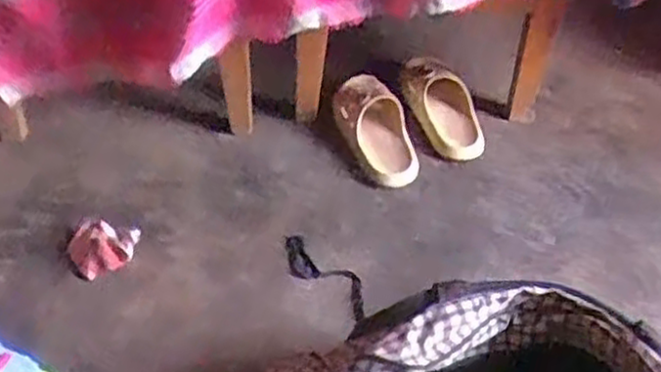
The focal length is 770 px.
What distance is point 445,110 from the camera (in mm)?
1203

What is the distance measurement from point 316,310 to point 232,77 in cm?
34.1

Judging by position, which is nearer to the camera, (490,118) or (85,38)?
(85,38)

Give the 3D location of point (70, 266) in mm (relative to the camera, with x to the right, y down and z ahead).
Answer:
(-337, 104, 1006)

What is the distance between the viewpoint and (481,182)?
1.185 metres

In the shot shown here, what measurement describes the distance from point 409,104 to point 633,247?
38.7cm

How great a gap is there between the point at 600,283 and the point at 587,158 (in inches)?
8.18

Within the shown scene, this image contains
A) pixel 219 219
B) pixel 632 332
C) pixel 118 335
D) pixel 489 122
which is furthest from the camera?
pixel 489 122

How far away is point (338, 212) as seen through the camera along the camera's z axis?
1.101 m

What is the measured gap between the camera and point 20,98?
1.086 meters

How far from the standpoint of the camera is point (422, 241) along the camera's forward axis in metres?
1.095

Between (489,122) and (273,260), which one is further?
(489,122)

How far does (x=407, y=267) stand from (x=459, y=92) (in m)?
0.326

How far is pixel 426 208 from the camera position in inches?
44.53

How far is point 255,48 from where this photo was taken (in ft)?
3.332

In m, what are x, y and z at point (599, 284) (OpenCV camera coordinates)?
(0.371, 0.136, 1.057)

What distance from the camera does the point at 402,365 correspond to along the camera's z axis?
2.458 ft

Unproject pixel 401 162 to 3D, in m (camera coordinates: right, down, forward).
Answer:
(0.104, -0.034, 1.136)

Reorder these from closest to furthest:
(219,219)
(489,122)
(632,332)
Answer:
(632,332), (219,219), (489,122)

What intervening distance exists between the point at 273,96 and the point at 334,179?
150mm

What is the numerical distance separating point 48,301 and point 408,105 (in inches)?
22.98

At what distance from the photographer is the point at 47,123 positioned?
1.119 meters

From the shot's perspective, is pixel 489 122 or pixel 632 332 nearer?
pixel 632 332
